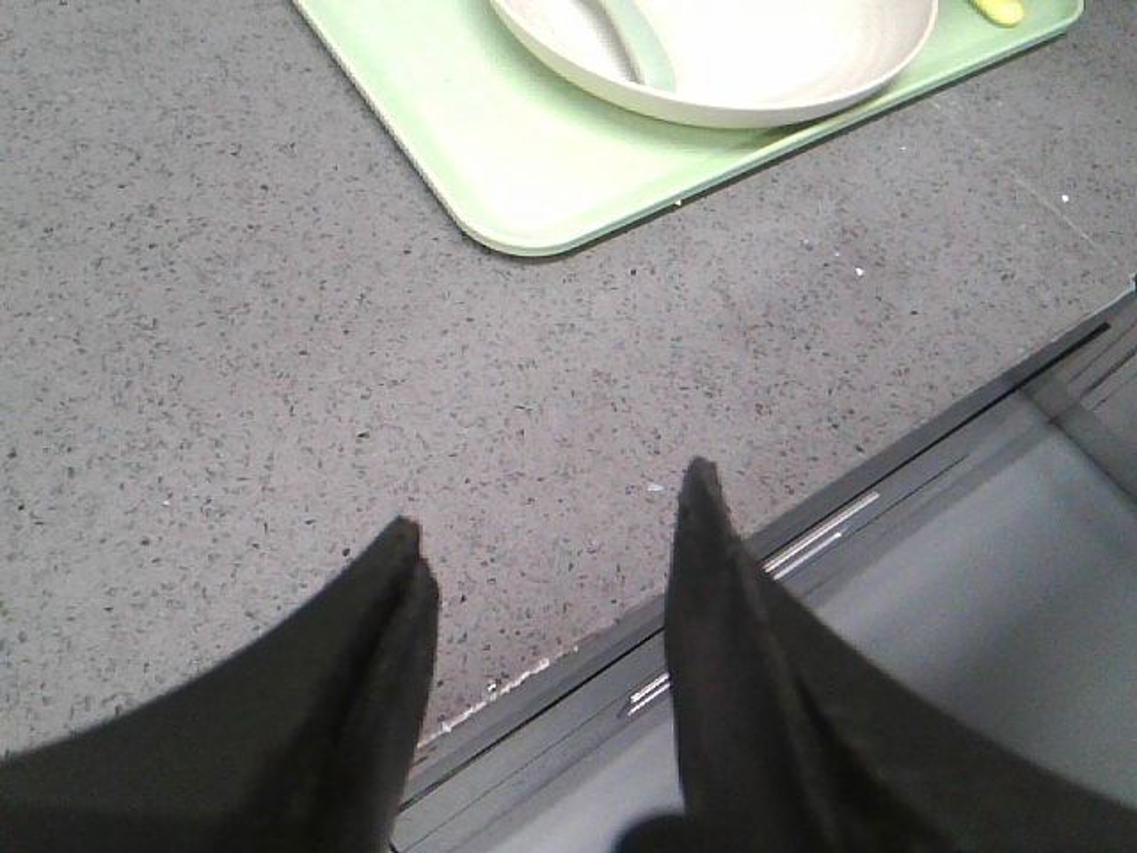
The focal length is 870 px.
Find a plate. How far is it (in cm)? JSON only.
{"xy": [755, 63], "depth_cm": 42.4}
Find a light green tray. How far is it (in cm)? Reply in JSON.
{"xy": [535, 164], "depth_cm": 37.3}
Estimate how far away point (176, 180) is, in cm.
34.8
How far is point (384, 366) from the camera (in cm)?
31.4
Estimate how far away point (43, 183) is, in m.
0.339
